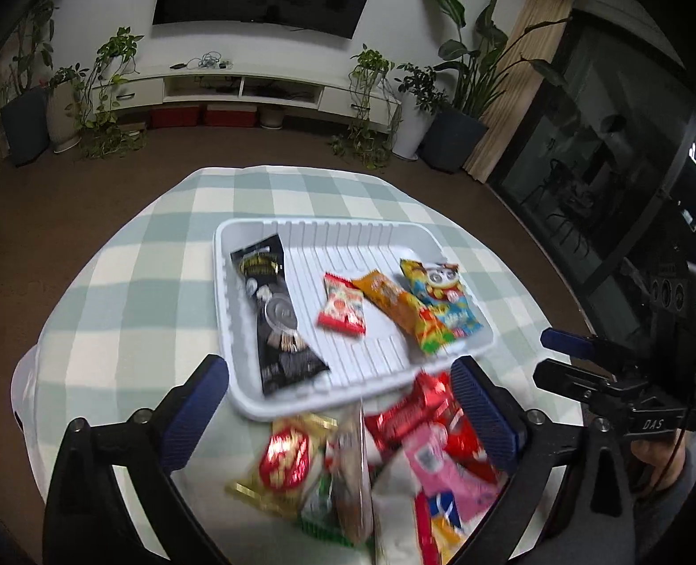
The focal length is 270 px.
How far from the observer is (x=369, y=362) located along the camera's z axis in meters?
0.242

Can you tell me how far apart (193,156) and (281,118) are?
0.695 metres

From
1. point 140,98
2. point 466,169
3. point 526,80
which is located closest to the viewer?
point 140,98

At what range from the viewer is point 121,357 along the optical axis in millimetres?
159

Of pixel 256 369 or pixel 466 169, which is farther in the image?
pixel 466 169

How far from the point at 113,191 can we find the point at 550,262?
2.917m

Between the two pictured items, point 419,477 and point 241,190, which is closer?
point 419,477

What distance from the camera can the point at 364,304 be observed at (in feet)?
0.942

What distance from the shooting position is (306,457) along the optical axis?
0.158 metres

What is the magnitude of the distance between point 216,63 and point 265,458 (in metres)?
1.938

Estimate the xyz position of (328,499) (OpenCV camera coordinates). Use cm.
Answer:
(-1.1, 14.9, 14.4)

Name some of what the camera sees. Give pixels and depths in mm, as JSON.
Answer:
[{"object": "green-and-white checked cloth", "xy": [125, 271], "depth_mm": 206}]

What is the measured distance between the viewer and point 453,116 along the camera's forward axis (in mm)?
1607

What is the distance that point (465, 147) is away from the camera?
1833mm

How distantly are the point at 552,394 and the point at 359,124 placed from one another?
177.4cm

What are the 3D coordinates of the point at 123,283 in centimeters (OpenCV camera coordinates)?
(-21.4, 0.1, 19.8)

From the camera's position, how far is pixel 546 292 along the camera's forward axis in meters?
1.502

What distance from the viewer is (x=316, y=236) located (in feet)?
1.021
